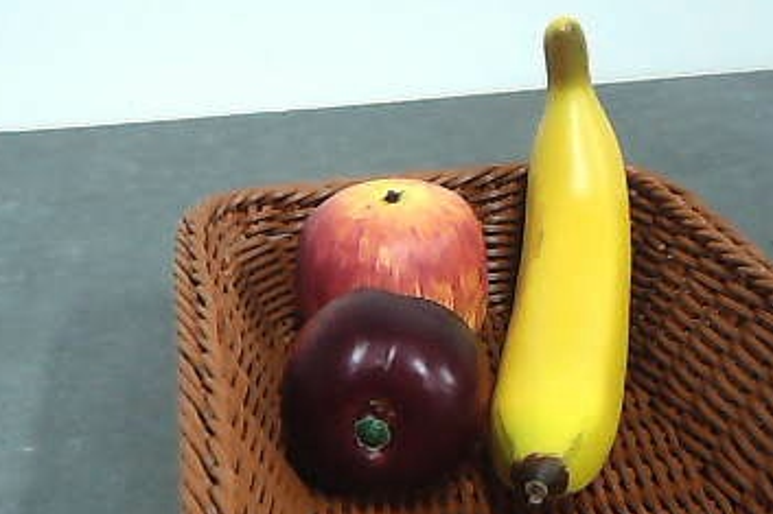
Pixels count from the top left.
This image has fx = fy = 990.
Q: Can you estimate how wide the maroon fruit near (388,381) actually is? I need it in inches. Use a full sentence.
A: The estimated width of the maroon fruit near (388,381) is 2.4 in.
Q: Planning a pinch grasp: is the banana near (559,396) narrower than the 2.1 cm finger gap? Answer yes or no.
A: No
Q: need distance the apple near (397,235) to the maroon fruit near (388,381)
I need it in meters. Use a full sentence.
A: Taking depth into account, the apple near (397,235) and the maroon fruit near (388,381) are 0.066 m apart.
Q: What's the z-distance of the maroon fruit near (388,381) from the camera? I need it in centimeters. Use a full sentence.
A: The maroon fruit near (388,381) is at a depth of 29.0 cm.
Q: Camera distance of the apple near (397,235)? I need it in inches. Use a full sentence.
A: From the viewpoint of this photo, the apple near (397,235) is 13.1 in away.
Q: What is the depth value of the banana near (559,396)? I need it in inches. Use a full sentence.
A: Measured from the camera, the banana near (559,396) is 11.5 in away.
